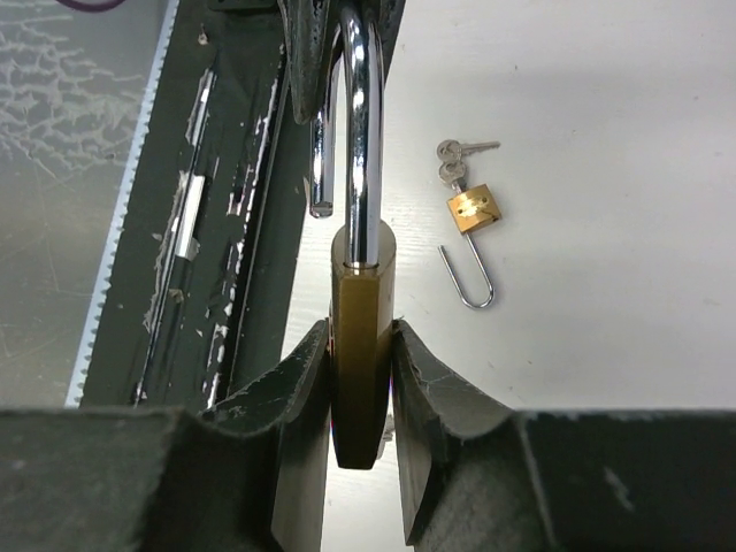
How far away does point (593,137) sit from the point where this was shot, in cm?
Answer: 31.2 centimeters
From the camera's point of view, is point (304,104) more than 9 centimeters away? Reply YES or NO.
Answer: YES
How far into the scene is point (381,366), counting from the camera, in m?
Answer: 0.110 meters
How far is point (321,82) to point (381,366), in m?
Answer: 0.070 meters
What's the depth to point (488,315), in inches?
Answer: 11.9 inches
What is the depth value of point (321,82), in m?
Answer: 0.106 meters
